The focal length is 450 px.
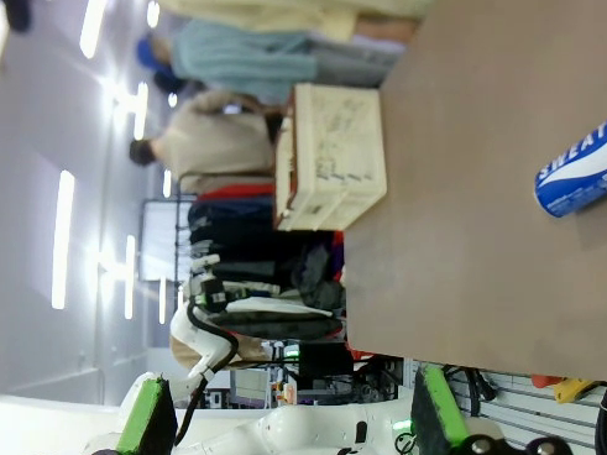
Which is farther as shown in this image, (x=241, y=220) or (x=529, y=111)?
(x=241, y=220)

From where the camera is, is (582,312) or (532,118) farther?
(532,118)

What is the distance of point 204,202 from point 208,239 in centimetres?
19.2

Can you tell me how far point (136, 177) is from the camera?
415.9 cm

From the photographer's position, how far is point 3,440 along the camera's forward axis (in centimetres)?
140.4

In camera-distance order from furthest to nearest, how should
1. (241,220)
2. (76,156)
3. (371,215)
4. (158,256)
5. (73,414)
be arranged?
(158,256) → (76,156) → (241,220) → (73,414) → (371,215)

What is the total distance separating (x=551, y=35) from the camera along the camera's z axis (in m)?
0.41

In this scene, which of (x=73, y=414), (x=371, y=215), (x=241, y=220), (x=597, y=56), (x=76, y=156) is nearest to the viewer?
(x=597, y=56)

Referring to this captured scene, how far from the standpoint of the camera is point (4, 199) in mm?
2013

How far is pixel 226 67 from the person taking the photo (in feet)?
6.15

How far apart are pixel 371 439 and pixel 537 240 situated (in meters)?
0.65

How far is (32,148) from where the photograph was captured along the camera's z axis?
7.668 feet

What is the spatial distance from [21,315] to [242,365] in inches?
50.18

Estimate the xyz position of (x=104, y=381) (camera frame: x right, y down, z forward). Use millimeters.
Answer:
(-1497, 1158, 3032)

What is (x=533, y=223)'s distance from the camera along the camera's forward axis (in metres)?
0.46

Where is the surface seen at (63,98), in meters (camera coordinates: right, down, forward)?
(-1.673, -0.924, 2.768)

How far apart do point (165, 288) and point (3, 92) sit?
251.8 cm

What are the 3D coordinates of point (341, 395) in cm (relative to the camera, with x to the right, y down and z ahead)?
(26.0, 110.2, 282.7)

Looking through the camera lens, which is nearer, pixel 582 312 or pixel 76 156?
pixel 582 312

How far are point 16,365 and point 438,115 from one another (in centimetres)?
227.6

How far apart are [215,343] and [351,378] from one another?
1712 mm

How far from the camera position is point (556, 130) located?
0.42 meters

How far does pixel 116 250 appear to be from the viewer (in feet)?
11.84
